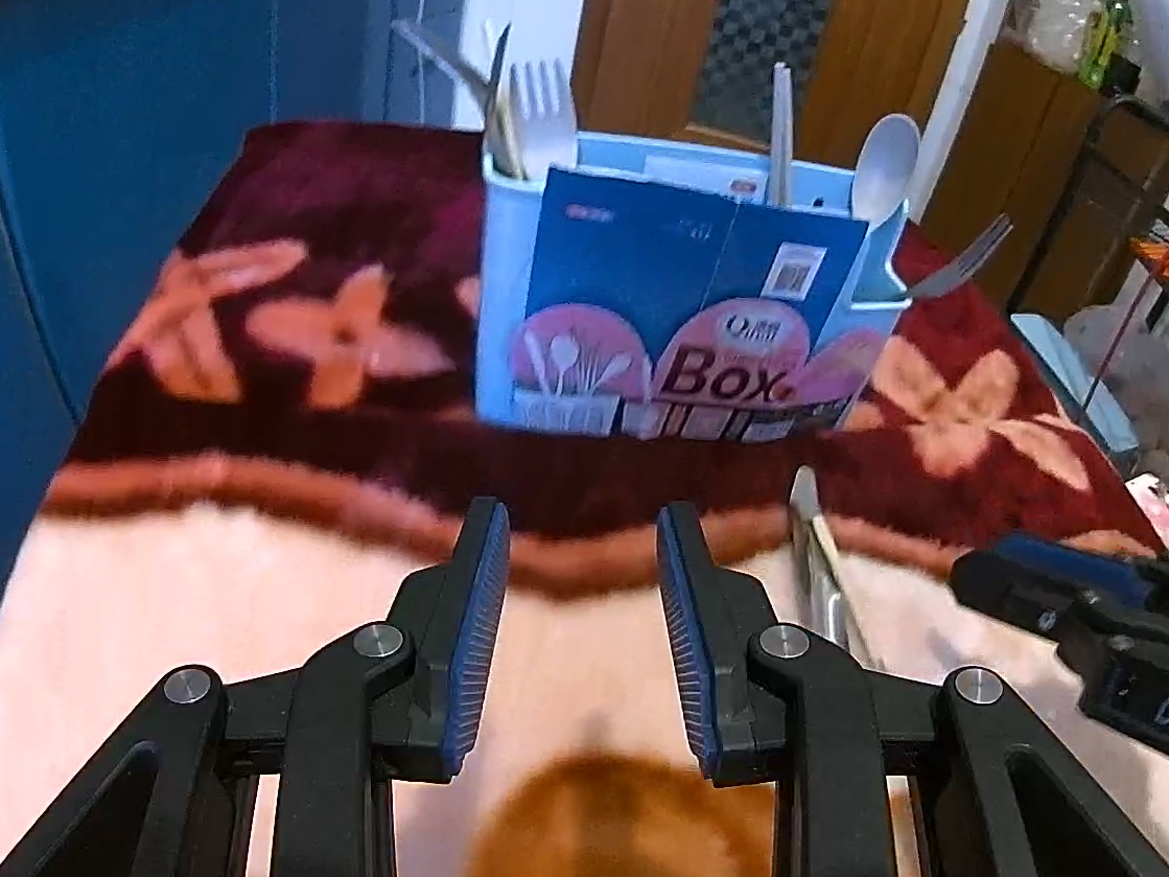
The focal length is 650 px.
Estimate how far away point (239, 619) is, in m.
0.178
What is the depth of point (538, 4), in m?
1.374
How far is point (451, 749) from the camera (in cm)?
6.6
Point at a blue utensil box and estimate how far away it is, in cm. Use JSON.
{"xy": [646, 298], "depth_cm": 23.0}
